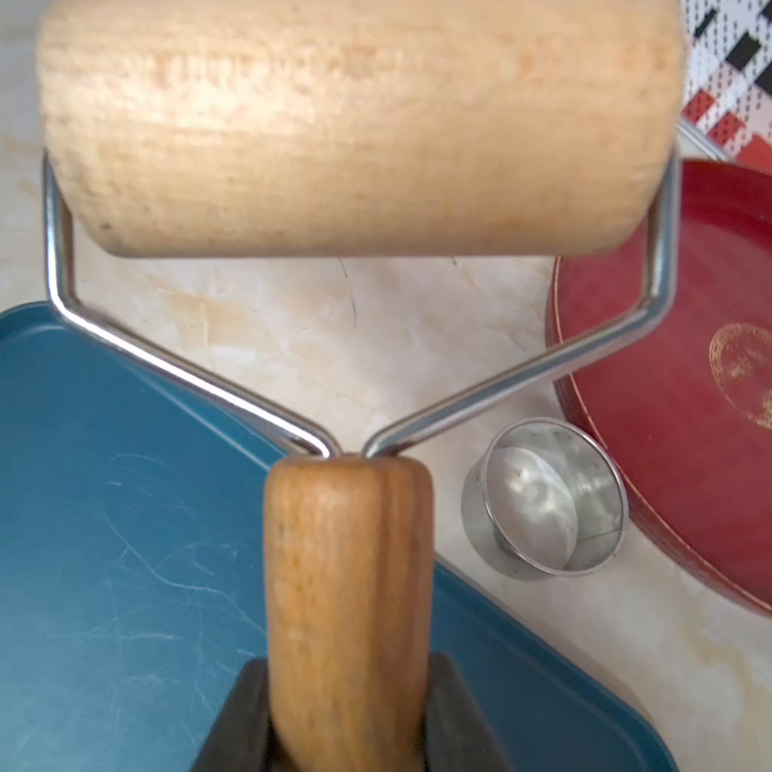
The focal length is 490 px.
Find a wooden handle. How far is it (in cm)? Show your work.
Position in the image: (257, 123)
Opposite edges: (43, 122), (675, 122)
Span in the image = 675 - 43 = 632 px
Physical span ≈ 8.8 cm
Depth = focal length * physical span / span in the image = 490 * 8.8 / 632 = 6.8 cm
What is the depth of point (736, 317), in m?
0.332
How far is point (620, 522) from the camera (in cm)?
23.3
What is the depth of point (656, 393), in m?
0.298
